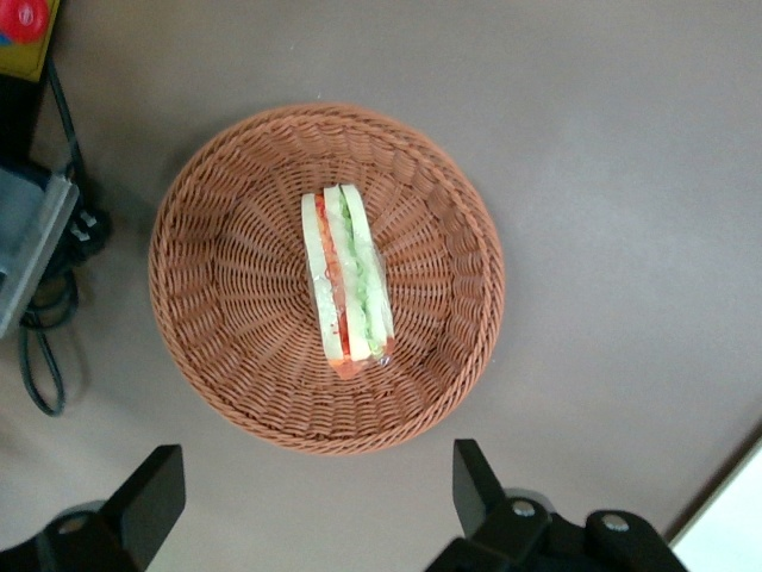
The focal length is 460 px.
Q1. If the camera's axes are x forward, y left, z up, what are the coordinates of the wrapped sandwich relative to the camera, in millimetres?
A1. (324, 27, 9)

